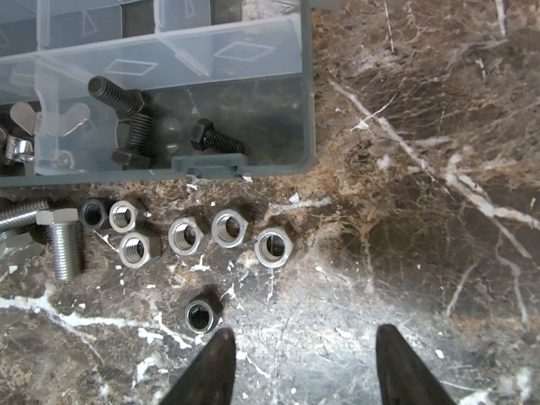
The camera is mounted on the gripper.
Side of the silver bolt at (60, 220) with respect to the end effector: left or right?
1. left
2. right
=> 1.
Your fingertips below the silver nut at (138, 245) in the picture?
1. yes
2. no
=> 1.
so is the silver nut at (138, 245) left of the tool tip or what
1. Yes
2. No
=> 1.
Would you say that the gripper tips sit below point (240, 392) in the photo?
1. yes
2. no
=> 2.
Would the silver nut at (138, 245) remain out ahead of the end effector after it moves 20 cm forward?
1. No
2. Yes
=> 1.
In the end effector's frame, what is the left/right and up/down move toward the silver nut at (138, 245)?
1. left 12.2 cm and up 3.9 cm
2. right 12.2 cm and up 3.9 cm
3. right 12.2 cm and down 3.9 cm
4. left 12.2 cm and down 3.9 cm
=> 4.
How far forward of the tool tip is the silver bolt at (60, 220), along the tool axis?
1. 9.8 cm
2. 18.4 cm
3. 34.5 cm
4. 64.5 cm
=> 1.
